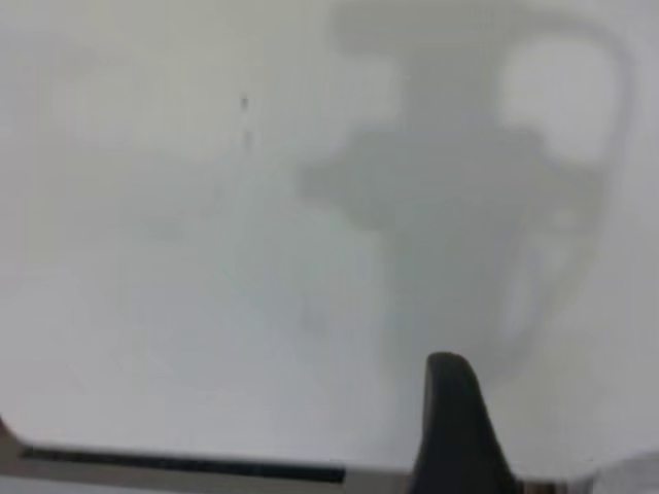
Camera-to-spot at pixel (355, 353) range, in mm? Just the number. 401
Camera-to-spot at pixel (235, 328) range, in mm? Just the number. 415
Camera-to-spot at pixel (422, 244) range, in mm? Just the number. 372
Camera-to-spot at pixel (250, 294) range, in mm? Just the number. 406
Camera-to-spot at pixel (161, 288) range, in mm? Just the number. 419
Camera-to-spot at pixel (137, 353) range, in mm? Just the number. 438
